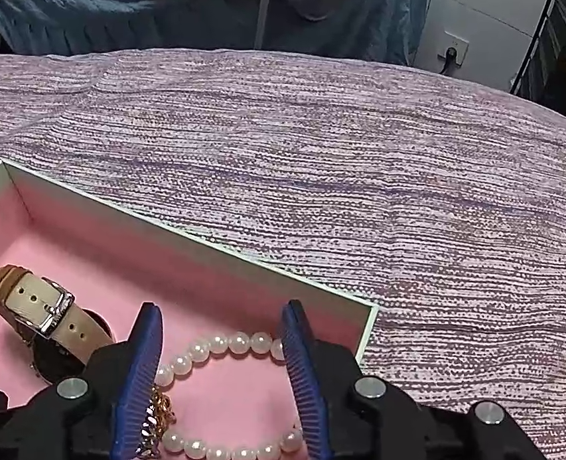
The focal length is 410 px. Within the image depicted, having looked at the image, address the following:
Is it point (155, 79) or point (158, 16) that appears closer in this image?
point (155, 79)

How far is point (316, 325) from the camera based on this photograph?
15.3 centimetres

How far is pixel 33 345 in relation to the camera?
156 millimetres

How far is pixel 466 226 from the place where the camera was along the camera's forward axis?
218 millimetres

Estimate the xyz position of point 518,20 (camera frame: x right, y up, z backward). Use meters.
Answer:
(0.737, 0.602, -0.957)

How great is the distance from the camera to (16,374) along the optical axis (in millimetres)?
152

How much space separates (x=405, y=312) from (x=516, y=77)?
1.197 m

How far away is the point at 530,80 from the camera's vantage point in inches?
33.75

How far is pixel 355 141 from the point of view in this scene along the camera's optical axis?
0.856 feet

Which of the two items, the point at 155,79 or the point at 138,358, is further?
the point at 155,79

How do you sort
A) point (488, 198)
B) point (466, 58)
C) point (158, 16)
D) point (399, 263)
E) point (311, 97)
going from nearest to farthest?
point (399, 263), point (488, 198), point (311, 97), point (158, 16), point (466, 58)

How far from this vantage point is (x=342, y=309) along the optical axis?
140 mm

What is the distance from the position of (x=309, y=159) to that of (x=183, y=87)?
124 mm

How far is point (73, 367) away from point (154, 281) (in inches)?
2.19

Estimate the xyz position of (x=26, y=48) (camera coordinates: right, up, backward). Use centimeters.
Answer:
(-76.9, 55.5, -97.2)

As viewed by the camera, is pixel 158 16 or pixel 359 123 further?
pixel 158 16

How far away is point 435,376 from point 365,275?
60 mm

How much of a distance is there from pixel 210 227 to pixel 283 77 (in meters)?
0.161

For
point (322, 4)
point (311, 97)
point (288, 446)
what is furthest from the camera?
point (322, 4)

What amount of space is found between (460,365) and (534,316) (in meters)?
0.056

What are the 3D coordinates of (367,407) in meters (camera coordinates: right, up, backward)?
(0.018, -0.036, -0.076)

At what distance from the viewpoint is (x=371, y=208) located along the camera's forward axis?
0.224m

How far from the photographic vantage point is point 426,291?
0.629 ft
